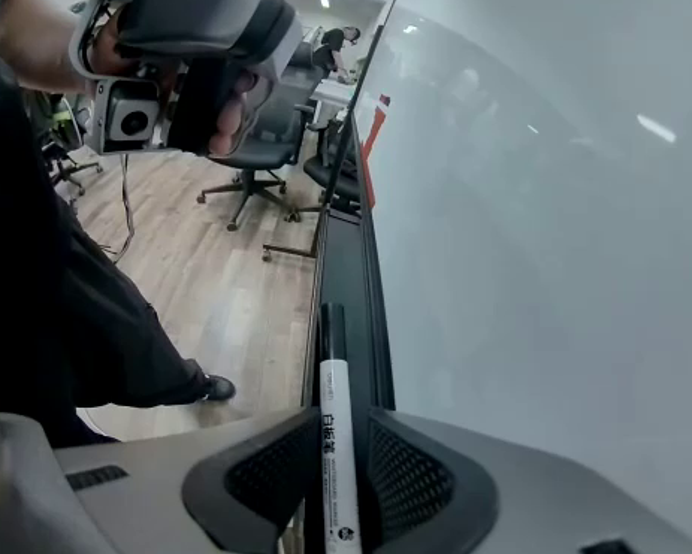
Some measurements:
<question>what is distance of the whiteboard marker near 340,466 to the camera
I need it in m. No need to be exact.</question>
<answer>Its depth is about 0.09 m.</answer>
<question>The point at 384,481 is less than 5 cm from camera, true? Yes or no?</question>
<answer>No</answer>
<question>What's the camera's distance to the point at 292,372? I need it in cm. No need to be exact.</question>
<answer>Roughly 101 cm from the viewpoint.</answer>
